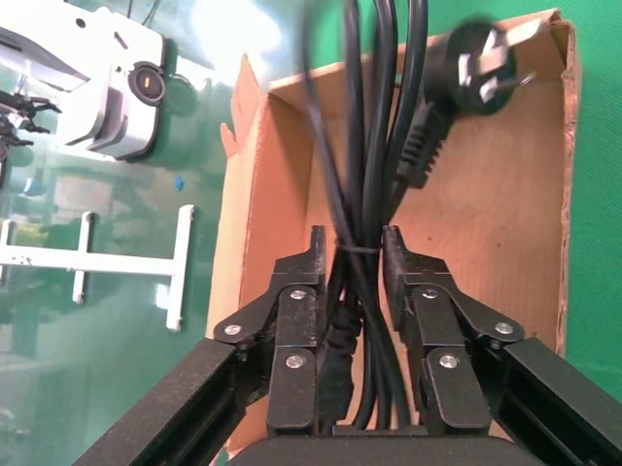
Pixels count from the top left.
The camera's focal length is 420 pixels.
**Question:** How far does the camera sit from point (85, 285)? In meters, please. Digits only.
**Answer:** 2.23

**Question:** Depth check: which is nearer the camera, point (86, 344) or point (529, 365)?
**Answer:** point (529, 365)

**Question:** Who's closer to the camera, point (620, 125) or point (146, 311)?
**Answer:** point (620, 125)

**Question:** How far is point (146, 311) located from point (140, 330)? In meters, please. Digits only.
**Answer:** 0.10

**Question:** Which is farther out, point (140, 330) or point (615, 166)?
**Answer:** point (140, 330)

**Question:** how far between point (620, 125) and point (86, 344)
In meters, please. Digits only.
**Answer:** 2.40

